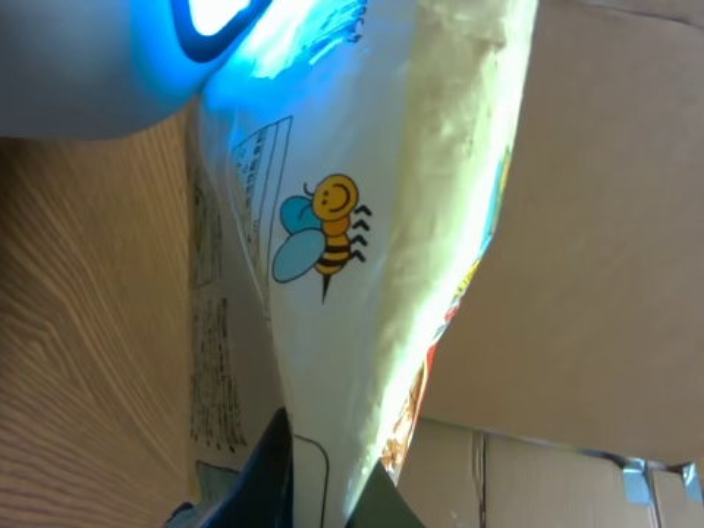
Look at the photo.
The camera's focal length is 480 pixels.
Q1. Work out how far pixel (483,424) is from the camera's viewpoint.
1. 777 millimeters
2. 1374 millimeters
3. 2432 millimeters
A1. 1. 777 millimeters

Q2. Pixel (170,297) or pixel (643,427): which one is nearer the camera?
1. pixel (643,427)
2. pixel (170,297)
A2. 2. pixel (170,297)

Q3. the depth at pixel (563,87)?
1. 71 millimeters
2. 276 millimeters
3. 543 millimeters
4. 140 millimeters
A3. 2. 276 millimeters

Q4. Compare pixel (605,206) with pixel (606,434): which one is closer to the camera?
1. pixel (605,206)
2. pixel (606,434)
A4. 1. pixel (605,206)

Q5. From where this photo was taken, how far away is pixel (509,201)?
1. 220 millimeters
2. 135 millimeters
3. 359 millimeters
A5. 3. 359 millimeters

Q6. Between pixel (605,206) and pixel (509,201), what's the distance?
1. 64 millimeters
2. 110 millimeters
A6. 1. 64 millimeters

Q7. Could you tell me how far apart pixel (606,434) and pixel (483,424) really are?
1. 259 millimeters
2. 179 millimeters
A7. 2. 179 millimeters

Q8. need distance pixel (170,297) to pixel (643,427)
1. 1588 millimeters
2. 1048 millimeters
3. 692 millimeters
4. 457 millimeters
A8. 3. 692 millimeters

